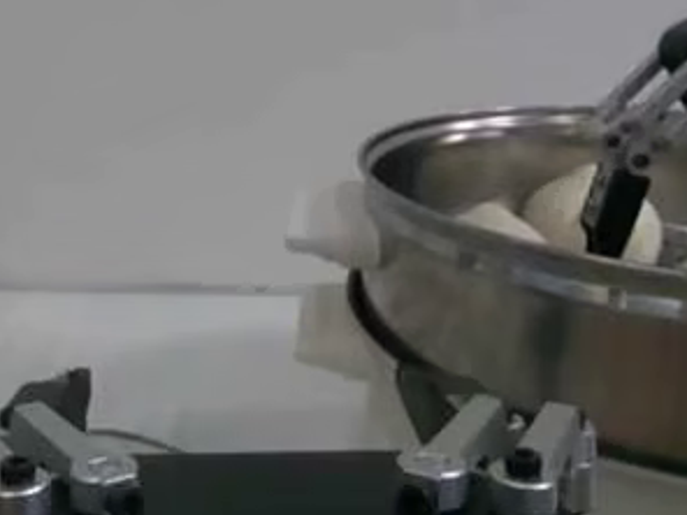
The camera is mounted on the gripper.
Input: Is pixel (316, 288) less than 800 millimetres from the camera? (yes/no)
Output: yes
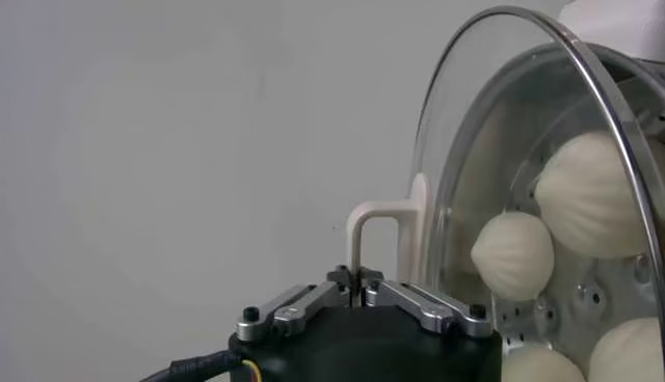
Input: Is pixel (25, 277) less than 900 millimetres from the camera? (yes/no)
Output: yes
